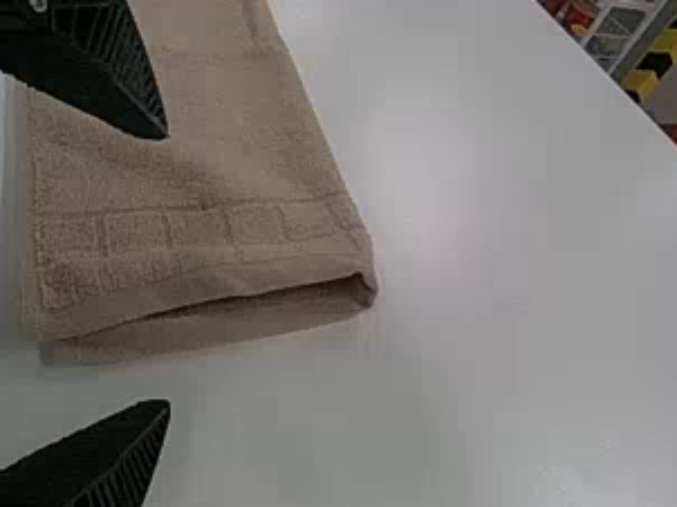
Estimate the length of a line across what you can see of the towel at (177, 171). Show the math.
Actual span ≈ 16.7 cm
Opposite edges: (25, 194), (329, 150)
Apparent span = √((329 - 25)² + (194 - 150)²) = 307 px
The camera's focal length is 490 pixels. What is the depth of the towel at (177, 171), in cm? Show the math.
Distance = focal length × actual span / apparent span = 490 × 16.7 / 307 = 26.7 cm
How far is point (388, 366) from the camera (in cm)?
24.8
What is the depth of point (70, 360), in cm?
20.3
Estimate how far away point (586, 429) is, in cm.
26.0
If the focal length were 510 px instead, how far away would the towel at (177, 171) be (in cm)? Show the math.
Distance = focal length × actual span / apparent span = 510 × 16.7 / 307 = 27.7 cm
